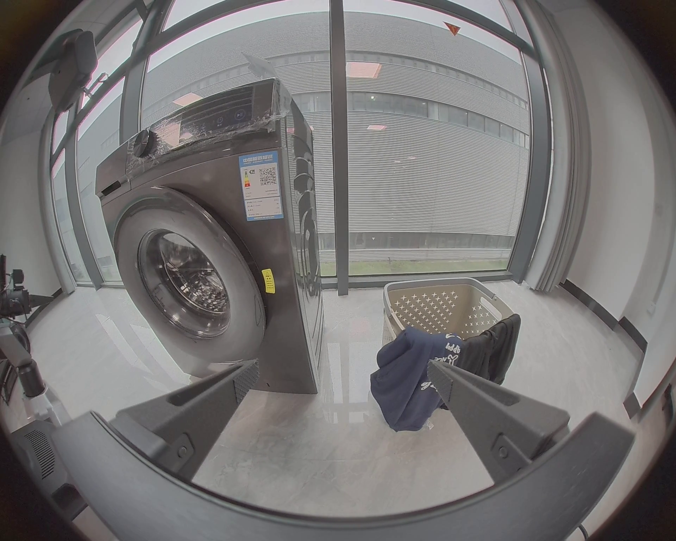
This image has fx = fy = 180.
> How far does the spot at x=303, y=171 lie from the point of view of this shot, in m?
The spot at x=303, y=171 sits about 0.396 m away.
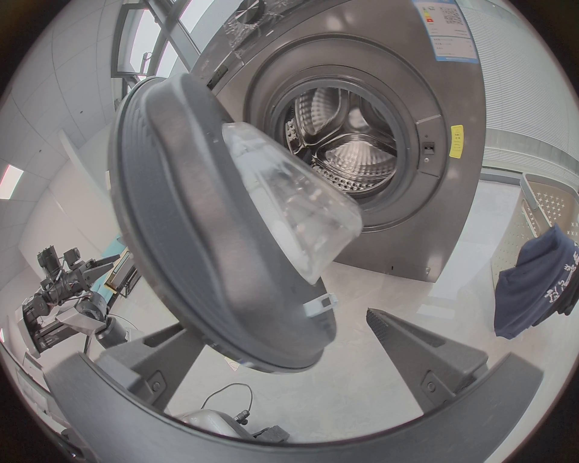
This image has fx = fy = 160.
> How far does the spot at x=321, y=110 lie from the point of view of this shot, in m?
The spot at x=321, y=110 sits about 0.491 m away.
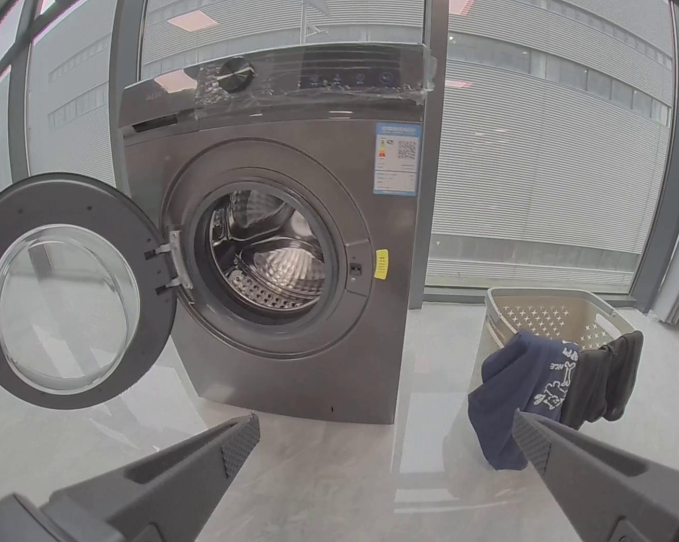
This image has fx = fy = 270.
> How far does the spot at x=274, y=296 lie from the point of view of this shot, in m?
The spot at x=274, y=296 sits about 0.695 m away.
